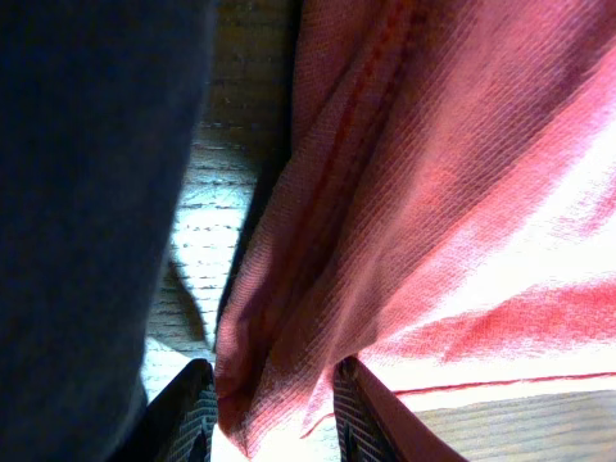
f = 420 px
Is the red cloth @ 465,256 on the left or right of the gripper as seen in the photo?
right

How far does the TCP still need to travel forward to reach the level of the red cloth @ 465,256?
0.6 in

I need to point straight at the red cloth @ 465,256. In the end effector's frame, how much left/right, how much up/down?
1.8 in right and 0.9 in up

